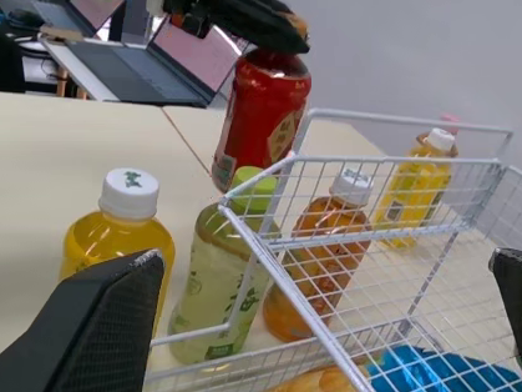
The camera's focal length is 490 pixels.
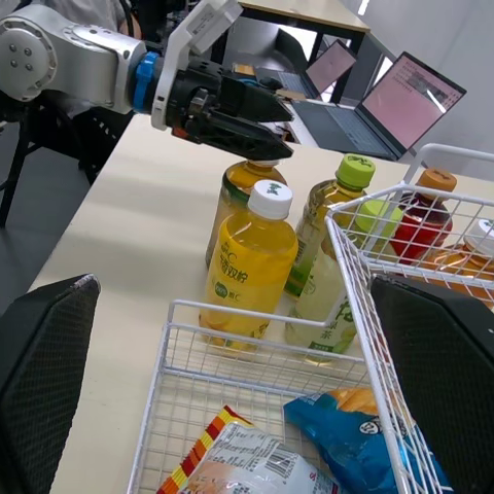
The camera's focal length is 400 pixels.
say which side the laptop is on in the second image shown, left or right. right
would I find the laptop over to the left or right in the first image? left
